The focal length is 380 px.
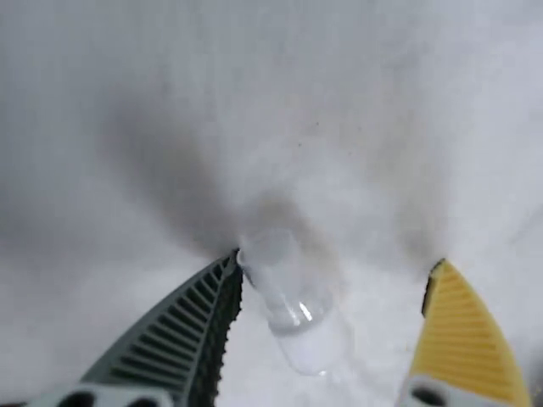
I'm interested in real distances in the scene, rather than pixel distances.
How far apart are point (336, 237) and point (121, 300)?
0.254ft

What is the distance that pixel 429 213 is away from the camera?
120 millimetres

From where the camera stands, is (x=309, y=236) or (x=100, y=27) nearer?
(x=100, y=27)

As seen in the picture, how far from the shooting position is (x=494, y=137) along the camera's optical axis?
11.0 centimetres

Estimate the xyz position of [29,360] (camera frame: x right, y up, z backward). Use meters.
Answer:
(-0.095, -0.061, -0.149)

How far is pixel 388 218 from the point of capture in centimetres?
12.1

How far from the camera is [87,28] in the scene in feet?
0.32

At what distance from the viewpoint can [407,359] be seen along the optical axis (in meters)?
0.15

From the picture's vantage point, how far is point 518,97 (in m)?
0.10

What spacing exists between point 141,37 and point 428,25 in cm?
7.3

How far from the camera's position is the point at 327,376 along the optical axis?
153mm

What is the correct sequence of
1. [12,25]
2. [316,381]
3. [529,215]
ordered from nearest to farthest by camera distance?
[12,25] → [529,215] → [316,381]

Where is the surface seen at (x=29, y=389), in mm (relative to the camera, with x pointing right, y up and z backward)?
(-100, -76, -157)

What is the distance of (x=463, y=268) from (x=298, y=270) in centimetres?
5.6

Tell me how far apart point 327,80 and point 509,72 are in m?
0.05

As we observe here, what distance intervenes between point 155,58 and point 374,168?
68 millimetres

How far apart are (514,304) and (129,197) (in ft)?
0.45

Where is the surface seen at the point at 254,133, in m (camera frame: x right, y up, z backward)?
(-0.005, 0.020, -0.110)

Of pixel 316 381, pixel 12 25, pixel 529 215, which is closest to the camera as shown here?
pixel 12 25

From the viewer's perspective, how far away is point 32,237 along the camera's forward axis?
12.5cm

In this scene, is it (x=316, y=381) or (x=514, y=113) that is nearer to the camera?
(x=514, y=113)

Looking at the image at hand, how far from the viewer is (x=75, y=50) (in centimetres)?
10.0

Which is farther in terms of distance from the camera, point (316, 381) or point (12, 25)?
point (316, 381)
